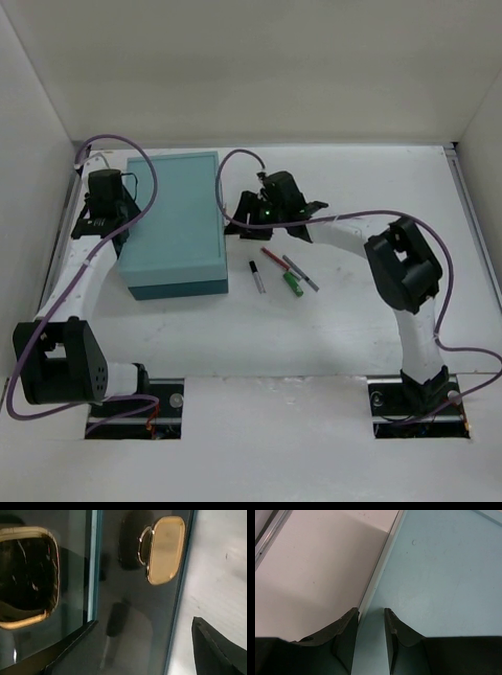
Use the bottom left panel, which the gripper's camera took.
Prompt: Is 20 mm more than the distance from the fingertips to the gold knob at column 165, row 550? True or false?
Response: false

